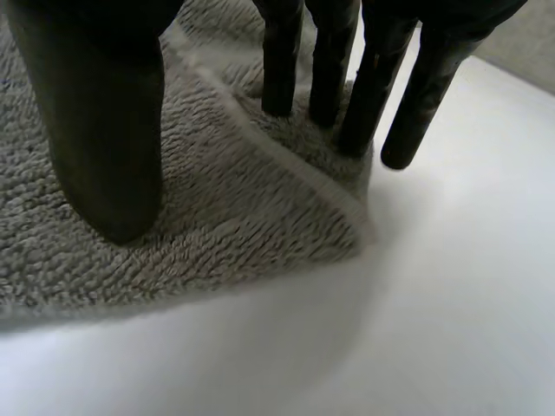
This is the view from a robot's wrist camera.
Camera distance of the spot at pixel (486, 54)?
Roughly 0.519 meters from the viewpoint.
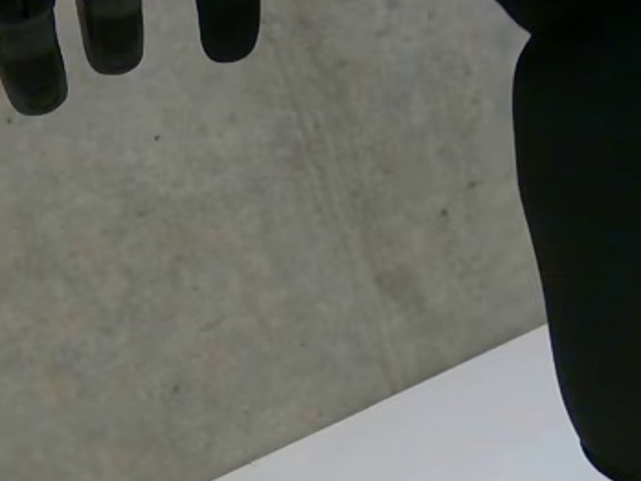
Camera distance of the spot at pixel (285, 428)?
Roughly 0.693 meters from the viewpoint.
